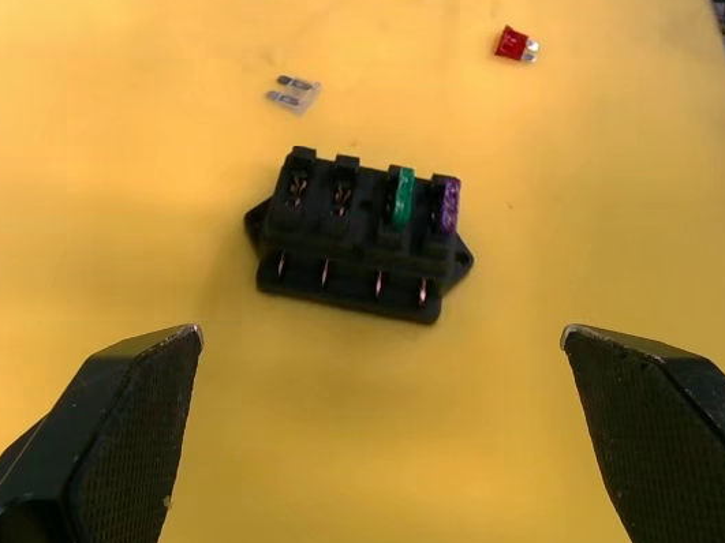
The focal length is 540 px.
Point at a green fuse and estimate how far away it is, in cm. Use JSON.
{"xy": [400, 216], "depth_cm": 16.7}
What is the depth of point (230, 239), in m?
0.198
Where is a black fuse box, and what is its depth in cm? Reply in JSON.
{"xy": [351, 236], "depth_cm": 17.1}
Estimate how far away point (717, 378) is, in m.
0.071
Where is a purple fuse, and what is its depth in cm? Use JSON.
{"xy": [448, 213], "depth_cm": 16.7}
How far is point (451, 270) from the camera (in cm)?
17.4
